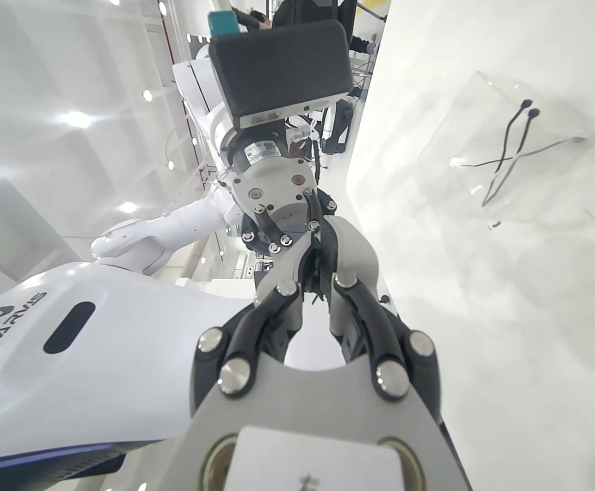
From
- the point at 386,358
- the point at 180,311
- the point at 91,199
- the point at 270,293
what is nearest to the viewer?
the point at 386,358

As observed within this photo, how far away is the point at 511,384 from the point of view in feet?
0.560

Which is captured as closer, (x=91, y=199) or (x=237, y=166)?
(x=237, y=166)

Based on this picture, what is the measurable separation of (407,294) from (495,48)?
297 mm

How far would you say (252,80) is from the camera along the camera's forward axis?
0.090 meters

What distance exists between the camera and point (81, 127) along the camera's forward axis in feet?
13.022

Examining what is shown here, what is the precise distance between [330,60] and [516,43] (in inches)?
8.22

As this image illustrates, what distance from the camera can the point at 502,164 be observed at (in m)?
0.188

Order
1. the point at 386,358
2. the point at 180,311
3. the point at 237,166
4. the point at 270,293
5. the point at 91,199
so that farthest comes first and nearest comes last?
the point at 91,199 > the point at 180,311 > the point at 237,166 > the point at 270,293 > the point at 386,358

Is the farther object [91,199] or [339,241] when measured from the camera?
[91,199]

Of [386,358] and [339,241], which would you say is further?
[339,241]

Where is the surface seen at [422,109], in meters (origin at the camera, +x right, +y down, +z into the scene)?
(0.159, -0.177, 0.306)

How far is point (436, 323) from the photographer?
0.827 feet

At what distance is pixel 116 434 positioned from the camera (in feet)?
0.887

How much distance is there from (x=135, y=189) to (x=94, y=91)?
2.031 meters

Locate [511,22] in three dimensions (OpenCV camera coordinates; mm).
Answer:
(179, -190, 188)

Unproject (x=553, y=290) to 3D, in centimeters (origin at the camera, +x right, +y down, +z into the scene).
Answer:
(17.0, 4.3, 14.8)

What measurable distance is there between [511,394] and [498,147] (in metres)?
0.214

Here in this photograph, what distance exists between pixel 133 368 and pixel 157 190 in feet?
22.609

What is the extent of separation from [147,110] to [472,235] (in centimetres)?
698.4

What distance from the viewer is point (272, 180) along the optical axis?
183 millimetres

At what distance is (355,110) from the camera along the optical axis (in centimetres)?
253.3

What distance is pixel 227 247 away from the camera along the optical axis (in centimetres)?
635.3
